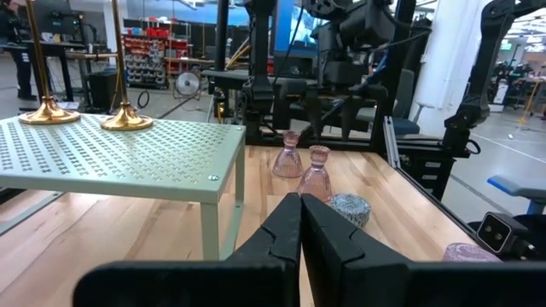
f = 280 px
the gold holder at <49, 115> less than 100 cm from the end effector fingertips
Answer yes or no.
yes

